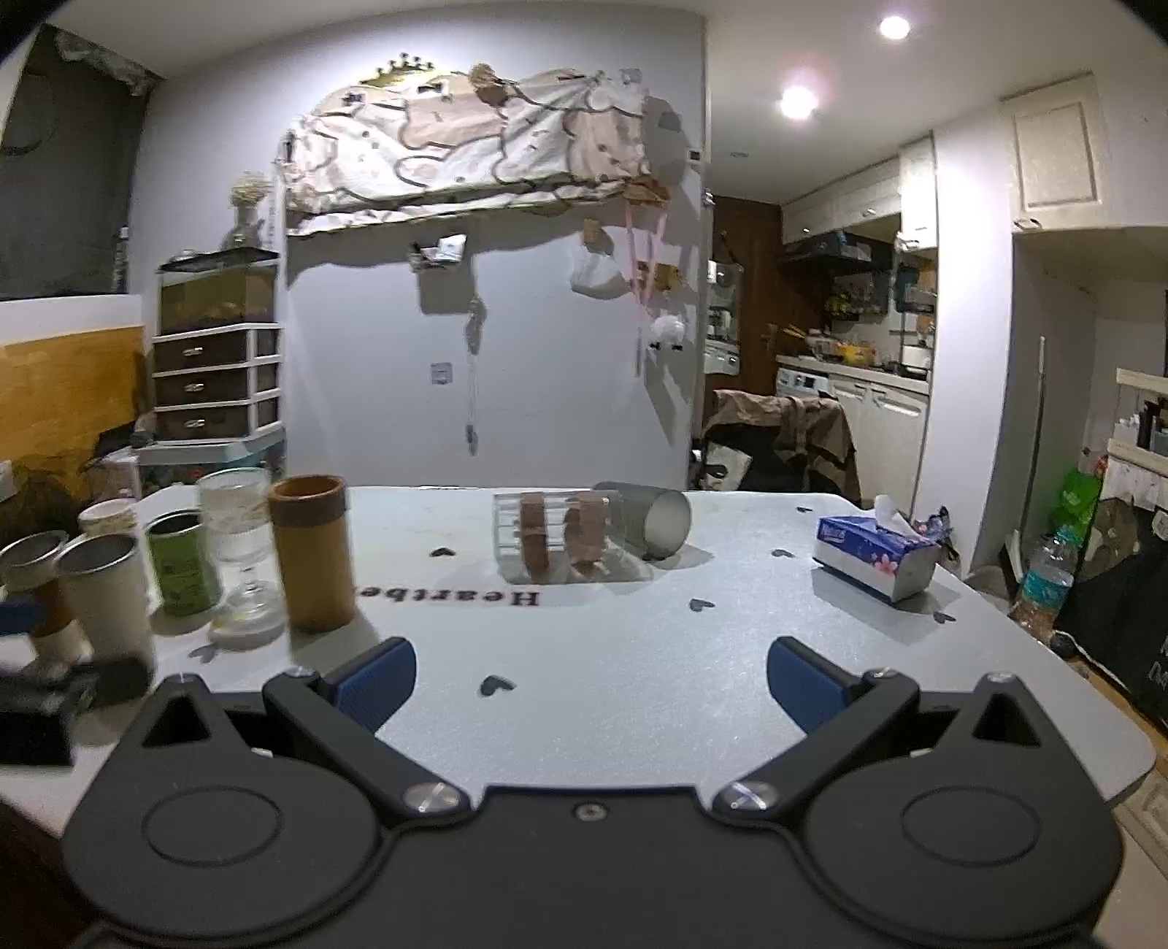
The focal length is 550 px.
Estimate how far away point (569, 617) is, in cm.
46.7
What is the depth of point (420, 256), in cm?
120.0
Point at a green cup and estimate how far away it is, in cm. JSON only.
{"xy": [188, 581], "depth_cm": 39.7}
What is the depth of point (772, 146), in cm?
205.8
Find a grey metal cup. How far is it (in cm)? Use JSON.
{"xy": [655, 515], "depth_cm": 56.9}
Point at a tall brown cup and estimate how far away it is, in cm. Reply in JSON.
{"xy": [310, 525], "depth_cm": 38.4}
